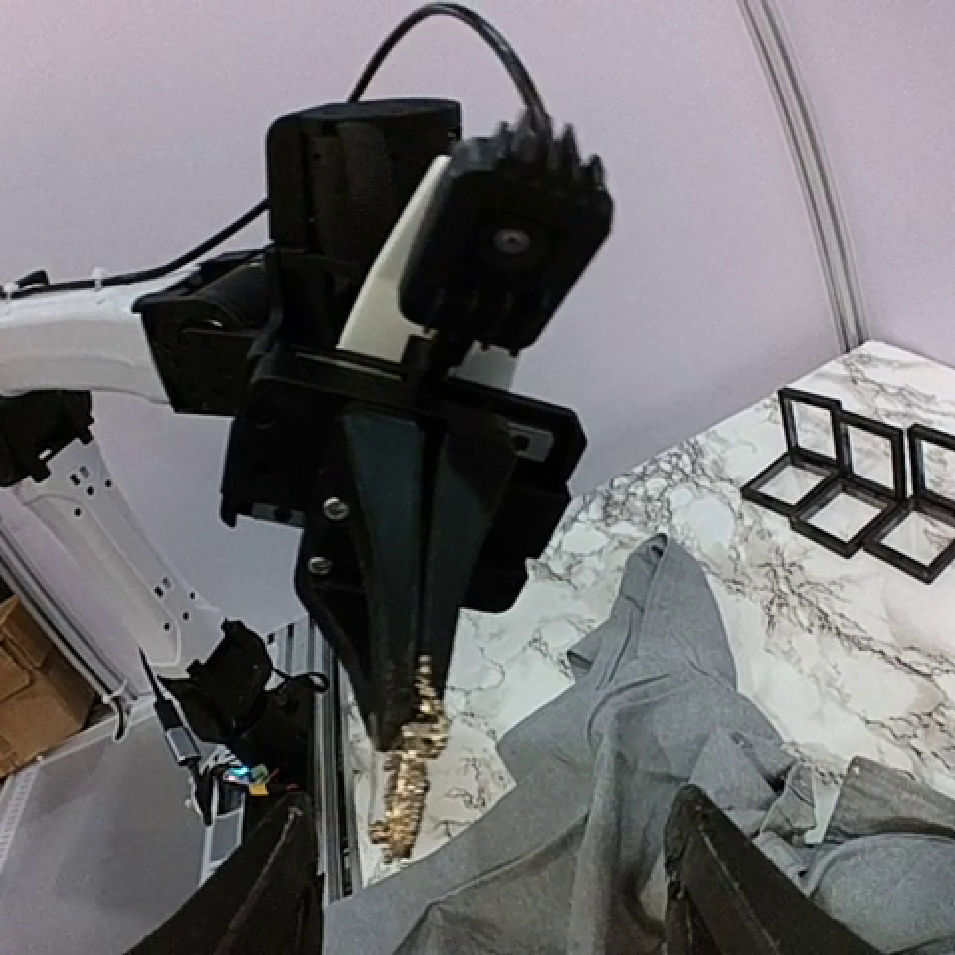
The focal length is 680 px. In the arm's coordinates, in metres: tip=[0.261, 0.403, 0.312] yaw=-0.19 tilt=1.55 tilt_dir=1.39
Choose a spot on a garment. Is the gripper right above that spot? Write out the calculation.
Garment: at (556, 874)
Spot straight below the gripper: below the image
Offset right in the image ≈ -0.074 m
Offset up in the image ≈ 0.149 m
Image right, in the arm's axes = (cos(yaw), sin(yaw)) = (cos(-0.19), sin(-0.19)) = (0.982, -0.189)
Image up, in the arm's axes = (-sin(yaw), cos(yaw)) = (0.189, 0.982)
Move = offset right × image right + offset up × image up = -0.074 × (0.982, -0.189) + 0.149 × (0.189, 0.982) = (-0.045, 0.160) m
New position = tip + move = (0.261, 0.403) + (-0.045, 0.160) = (0.216, 0.563) m
Length of the move = √((-0.045)² + 0.160²) = 0.166 m
Lined up (within 0.02 m)? 0.166 ≥ 0.02, so no
